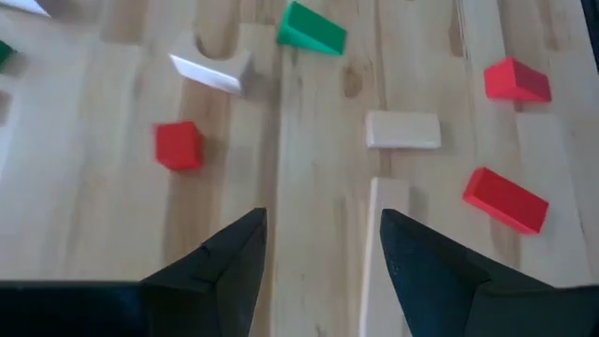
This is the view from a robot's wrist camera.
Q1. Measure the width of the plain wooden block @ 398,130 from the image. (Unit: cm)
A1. ~3.0 cm

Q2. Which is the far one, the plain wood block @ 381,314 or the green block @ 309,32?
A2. the green block

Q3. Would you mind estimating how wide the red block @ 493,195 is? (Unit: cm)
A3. ~3.3 cm

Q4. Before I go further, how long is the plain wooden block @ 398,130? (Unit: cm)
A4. ~6.3 cm

